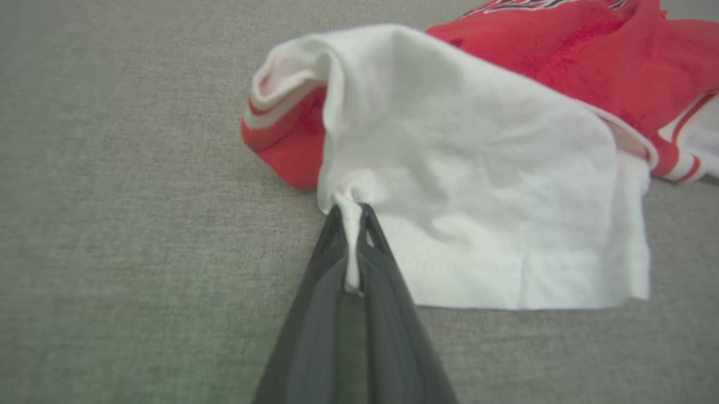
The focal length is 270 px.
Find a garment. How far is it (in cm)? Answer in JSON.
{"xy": [483, 163], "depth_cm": 9.3}
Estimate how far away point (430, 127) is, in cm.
8.5
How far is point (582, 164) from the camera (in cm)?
9.5
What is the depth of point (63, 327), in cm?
7.3
